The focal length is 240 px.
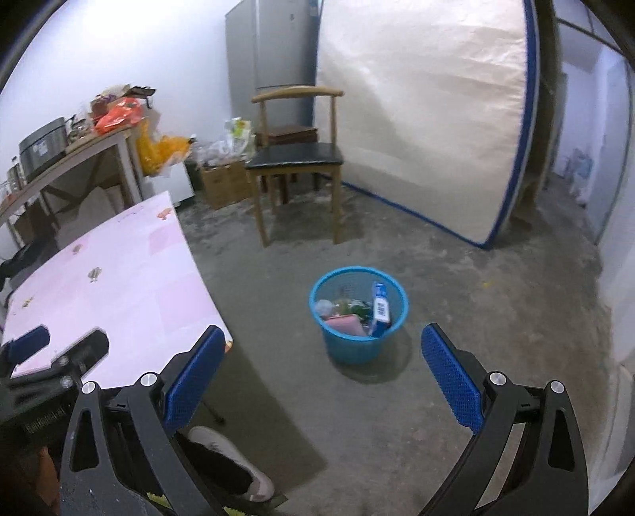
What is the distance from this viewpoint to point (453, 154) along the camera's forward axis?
1027 millimetres

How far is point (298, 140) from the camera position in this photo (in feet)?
4.286

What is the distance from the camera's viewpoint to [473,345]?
27.43 inches

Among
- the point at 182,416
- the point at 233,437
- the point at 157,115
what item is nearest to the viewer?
the point at 182,416

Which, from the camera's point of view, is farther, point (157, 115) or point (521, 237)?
point (157, 115)

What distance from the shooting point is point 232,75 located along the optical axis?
1.543 metres

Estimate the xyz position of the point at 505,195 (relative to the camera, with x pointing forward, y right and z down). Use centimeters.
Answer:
(90.5, 86.3, -31.2)

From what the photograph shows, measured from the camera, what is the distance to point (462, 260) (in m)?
1.050

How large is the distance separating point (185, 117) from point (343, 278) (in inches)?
80.13

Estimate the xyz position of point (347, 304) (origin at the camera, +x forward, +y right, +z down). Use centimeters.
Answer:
(59.4, 5.6, 10.8)

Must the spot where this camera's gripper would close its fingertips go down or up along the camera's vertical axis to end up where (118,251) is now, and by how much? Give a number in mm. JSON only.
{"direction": "up", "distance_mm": 56}

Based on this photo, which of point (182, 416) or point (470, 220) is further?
point (470, 220)

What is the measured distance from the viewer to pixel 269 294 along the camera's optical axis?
2.975 ft

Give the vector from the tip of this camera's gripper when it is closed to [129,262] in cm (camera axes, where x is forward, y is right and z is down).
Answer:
(20.1, -34.4, -3.2)

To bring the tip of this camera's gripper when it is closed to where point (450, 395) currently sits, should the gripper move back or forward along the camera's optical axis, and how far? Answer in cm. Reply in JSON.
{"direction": "back", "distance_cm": 5.4}

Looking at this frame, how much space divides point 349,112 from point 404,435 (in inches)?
66.04

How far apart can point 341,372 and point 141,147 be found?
1.833 metres

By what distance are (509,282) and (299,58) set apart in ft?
6.610

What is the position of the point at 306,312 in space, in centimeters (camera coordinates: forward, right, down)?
(83.9, -6.1, 18.2)

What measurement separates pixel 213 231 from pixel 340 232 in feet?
2.325

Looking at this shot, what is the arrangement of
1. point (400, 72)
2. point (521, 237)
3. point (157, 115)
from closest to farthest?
point (400, 72), point (521, 237), point (157, 115)

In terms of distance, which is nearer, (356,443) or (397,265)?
(356,443)

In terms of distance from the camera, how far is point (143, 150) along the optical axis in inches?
48.57

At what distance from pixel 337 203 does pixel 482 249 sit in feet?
2.675

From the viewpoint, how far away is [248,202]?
1.534m

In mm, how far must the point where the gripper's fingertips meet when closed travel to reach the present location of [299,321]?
706

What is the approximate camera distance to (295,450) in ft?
1.567
